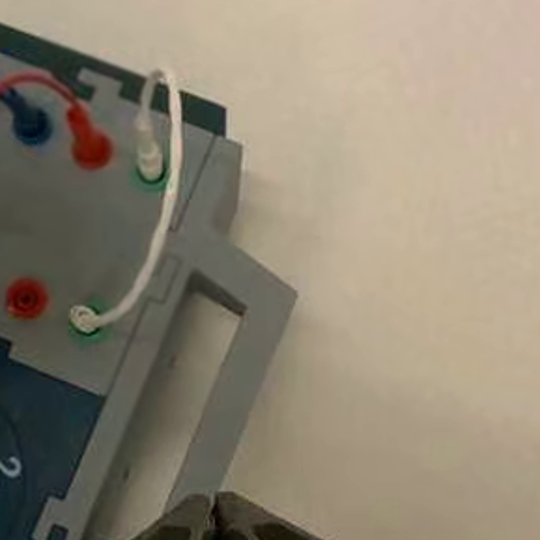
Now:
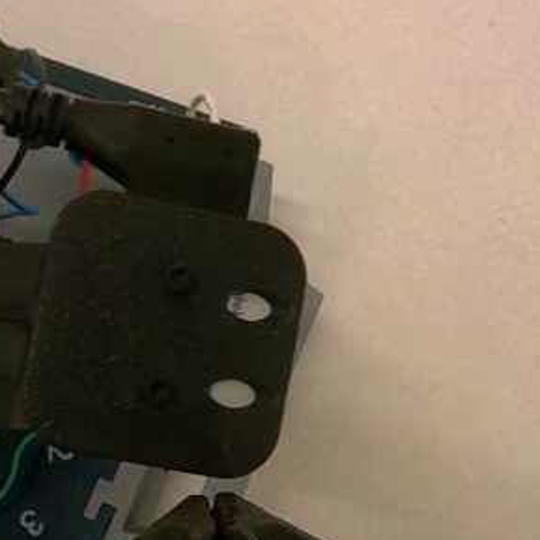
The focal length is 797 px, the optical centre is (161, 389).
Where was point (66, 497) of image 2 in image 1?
[11, 519]
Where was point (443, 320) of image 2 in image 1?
[424, 309]
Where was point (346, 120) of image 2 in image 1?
[321, 91]
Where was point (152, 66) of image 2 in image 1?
[110, 29]
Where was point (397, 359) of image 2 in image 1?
[375, 351]
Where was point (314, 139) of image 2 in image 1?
[287, 111]
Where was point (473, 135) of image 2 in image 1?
[457, 108]
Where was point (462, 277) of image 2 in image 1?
[444, 263]
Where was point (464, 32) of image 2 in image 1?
out of view
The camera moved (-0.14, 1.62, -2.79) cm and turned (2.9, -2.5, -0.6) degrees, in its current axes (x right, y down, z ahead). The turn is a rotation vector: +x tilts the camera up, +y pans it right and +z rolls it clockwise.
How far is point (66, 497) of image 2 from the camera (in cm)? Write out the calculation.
In image 1: (11, 519)
Lens distortion: small
Corrected for the turn = (11, 519) rotated by (-2.9, 2.5, 0.6) degrees = (44, 558)
Disparity in y = 558 - 497 = 61 px
Pixels from centre = 558 - 389 = 169 px
Depth = (focal length * move down - pixels from centre * move ahead) / disparity = (797 * 1.62 - 169 * (-2.79)) / 61 = (1291.14 - (-471.51)) / 61 = 1762.65 / 61 = 28.9 cm
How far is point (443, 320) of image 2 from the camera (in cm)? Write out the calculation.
In image 1: (424, 309)
Lens distortion: small
Corrected for the turn = (424, 309) rotated by (-2.9, 2.5, 0.6) degrees = (463, 352)
Disparity in y = 352 - 320 = 32 px
Pixels from centre = 352 - 389 = -37 px
Depth = (focal length * move down - pixels from centre * move ahead) / disparity = (797 * 1.62 - (-37) * (-2.79)) / 32 = (1291.14 - 103.23) / 32 = 1187.91 / 32 = 37.1 cm
